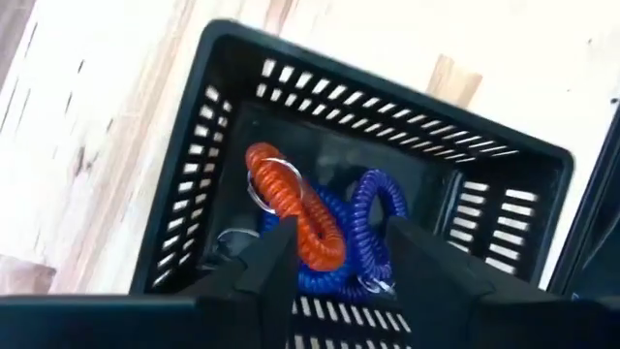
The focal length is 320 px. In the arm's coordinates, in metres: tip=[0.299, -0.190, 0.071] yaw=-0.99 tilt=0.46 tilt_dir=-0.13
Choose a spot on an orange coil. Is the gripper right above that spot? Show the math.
Orange coil: pixel (322, 251)
Where the gripper would land: (321, 224)
Error right in the image ≈ -0.002 m
Error up in the image ≈ -0.009 m
Image right, in the arm's axes = (cos(yaw), sin(yaw)) = (cos(-0.99), sin(-0.99)) = (0.549, -0.836)
Image up, in the arm's axes = (-sin(yaw), cos(yaw)) = (0.836, 0.549)
Move = error right * image right + error up * image up = -0.002 * (0.549, -0.836) + (-0.009) * (0.836, 0.549) = (-0.009, -0.003) m
Target = tip + move = (0.299, -0.190) + (-0.009, -0.003) = (0.290, -0.193) m
Distance to move = sqrt((-0.009)^2 + (-0.003)^2) = 0.009 m
Lined up (within 0.02 m)? 0.009 < 0.02, so yes
